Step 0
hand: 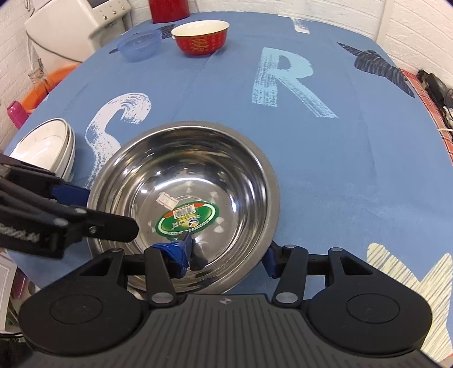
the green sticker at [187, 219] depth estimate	18 cm.
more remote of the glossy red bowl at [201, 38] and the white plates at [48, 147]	The glossy red bowl.
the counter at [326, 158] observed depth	21 cm.
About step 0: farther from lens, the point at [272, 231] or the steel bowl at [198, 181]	The steel bowl at [198, 181].
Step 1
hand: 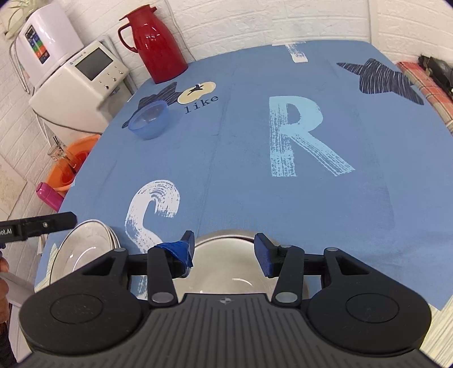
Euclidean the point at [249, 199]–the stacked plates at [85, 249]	29 cm.
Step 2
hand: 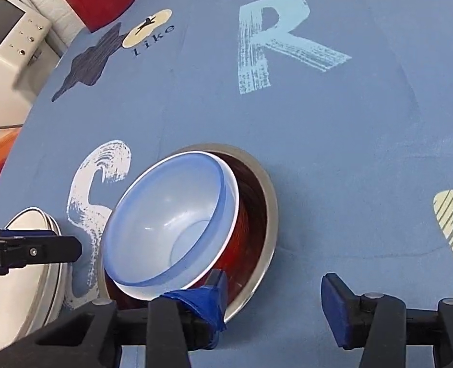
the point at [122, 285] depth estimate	19 cm.
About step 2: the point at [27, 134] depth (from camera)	62 cm.
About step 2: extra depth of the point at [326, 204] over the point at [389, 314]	17 cm.
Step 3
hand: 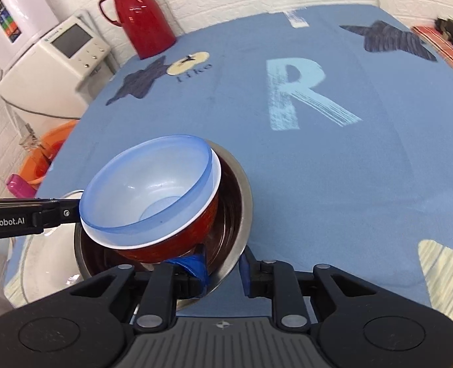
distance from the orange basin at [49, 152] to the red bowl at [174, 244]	93 cm.
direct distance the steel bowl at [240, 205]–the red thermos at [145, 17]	74 cm.
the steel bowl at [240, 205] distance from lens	14 cm.
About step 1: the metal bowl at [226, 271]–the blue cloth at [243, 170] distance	15 cm.
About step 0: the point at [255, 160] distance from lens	14 cm.
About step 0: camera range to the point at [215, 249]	16 cm.
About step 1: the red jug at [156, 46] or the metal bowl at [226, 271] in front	The metal bowl.
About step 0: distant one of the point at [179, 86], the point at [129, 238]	The point at [179, 86].
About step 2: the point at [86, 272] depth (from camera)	33 cm.
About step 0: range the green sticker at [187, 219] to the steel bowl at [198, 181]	4 cm.
